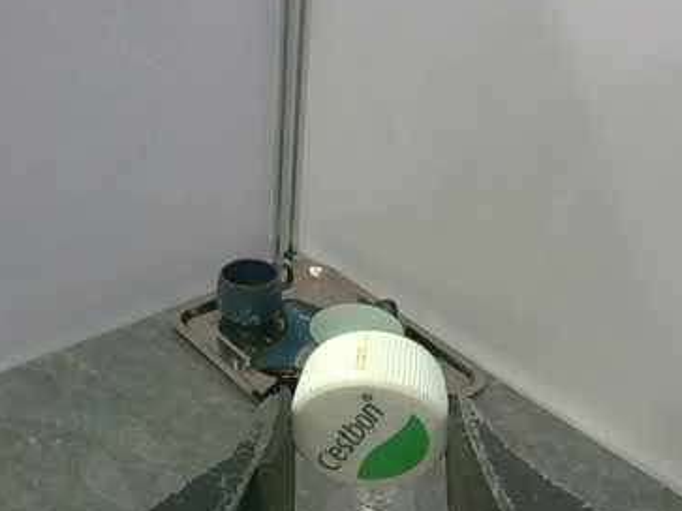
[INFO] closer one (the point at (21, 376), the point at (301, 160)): the point at (21, 376)
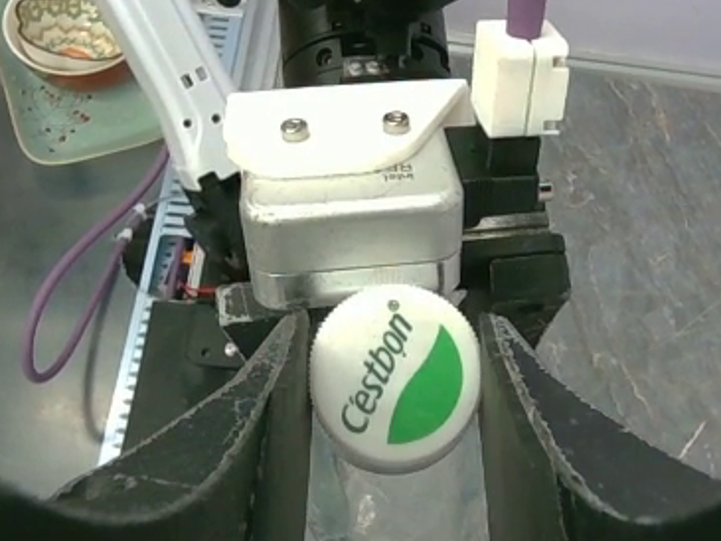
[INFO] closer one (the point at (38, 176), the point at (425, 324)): the point at (425, 324)
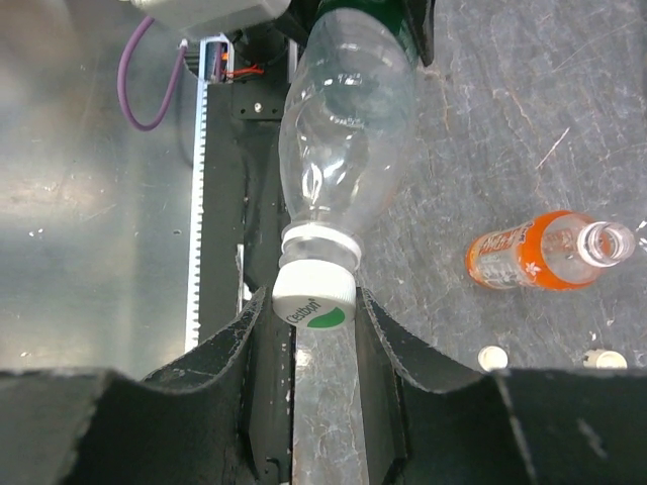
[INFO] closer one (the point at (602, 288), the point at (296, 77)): the point at (296, 77)
